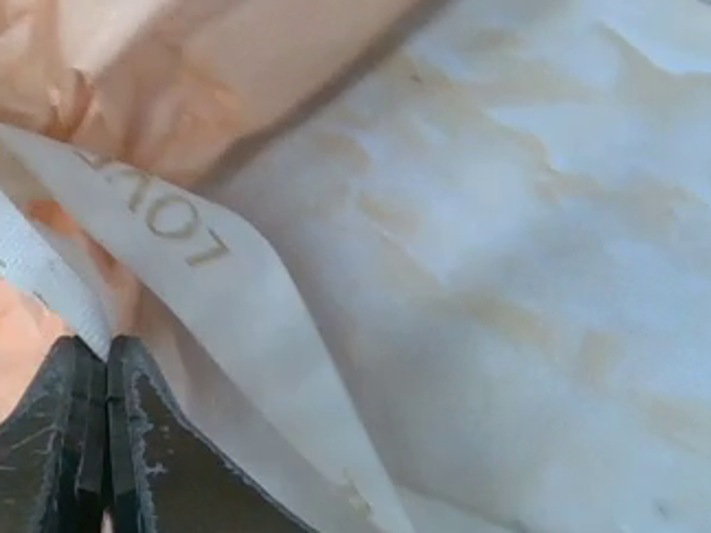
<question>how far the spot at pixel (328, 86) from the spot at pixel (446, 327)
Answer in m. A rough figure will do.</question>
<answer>Roughly 0.06 m.</answer>
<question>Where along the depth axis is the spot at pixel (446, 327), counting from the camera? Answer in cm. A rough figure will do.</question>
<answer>Roughly 20 cm.</answer>
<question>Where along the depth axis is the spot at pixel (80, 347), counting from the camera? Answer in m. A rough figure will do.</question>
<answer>Roughly 0.13 m.</answer>
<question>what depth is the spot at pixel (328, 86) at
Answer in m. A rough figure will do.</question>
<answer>Roughly 0.21 m.</answer>
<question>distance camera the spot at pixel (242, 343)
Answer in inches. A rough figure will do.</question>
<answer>Roughly 7 in.</answer>
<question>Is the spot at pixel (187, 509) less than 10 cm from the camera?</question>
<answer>Yes.</answer>
